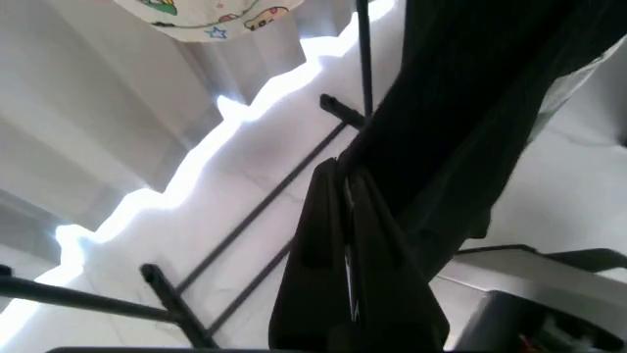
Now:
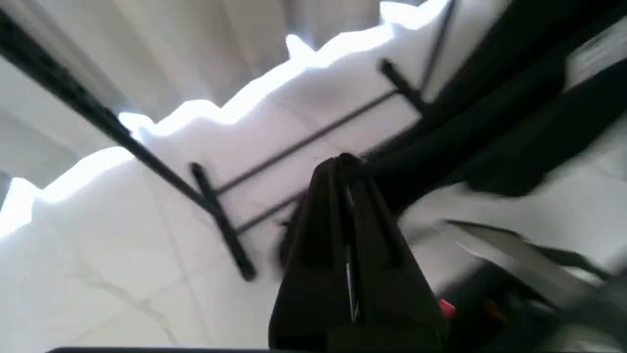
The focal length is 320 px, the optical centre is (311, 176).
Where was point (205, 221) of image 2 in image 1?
[170, 330]
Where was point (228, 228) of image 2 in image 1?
[198, 332]
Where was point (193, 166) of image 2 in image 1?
[146, 268]
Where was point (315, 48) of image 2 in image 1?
[247, 102]
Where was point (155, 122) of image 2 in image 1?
[93, 229]
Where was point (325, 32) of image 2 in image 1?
[252, 84]
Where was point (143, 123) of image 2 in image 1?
[81, 233]
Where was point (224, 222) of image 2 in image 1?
[192, 325]
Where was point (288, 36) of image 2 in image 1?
[214, 99]
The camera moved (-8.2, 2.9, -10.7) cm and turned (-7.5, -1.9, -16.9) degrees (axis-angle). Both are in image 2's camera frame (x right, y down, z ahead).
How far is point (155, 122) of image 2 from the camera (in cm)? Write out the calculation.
In image 1: (93, 229)
Lens distortion: small
With the camera's turn undone = (93, 229) rotated by (7.5, 1.9, 16.9) degrees = (108, 124)
Disparity in x = 108 - 155 = -47 px
Pixels from centre = 108 - 311 = -203 px
Depth = (focal length * move right - pixels from centre * move ahead) / disparity = (320 * (-8.2) - (-203) * (-10.7)) / (-47) = (-2624 - 2172.1) / (-47) = -4796.1 / (-47) = 102.0 cm
